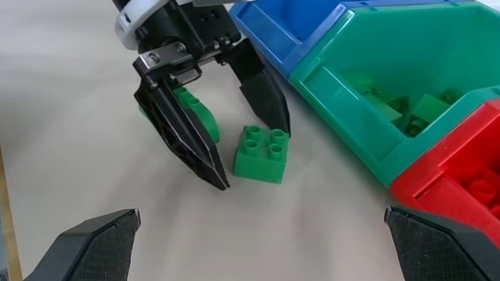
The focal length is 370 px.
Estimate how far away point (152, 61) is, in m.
0.197
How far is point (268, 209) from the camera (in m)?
0.224
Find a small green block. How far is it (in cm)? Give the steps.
Pixel: (429, 108)
Edges: (425, 121), (436, 99)
Size in pixels = sqrt((436 - 425)**2 + (121 - 99)**2) = 25 px
Physical size ~ 1.7 cm
Depth = focal length * physical size / size in pixels = 370 * 1.7 / 25 = 25.2 cm
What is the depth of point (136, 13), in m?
0.199
